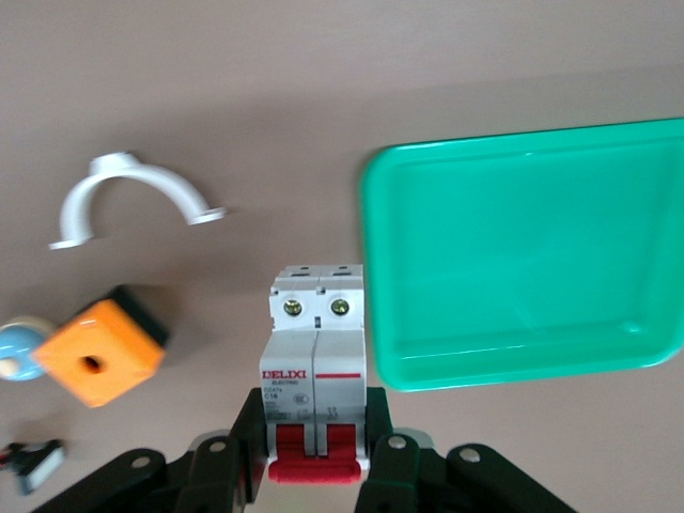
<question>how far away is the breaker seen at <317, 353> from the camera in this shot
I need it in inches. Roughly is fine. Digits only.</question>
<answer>6</answer>
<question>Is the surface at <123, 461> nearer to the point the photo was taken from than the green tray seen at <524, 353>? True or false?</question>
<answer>True</answer>
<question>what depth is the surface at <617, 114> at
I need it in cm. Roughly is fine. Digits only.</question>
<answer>37</answer>
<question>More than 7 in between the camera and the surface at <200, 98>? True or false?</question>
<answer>True</answer>
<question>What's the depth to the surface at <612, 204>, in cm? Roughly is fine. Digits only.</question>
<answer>40</answer>
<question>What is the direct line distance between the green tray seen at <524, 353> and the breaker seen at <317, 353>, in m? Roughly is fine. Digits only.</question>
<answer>0.39</answer>
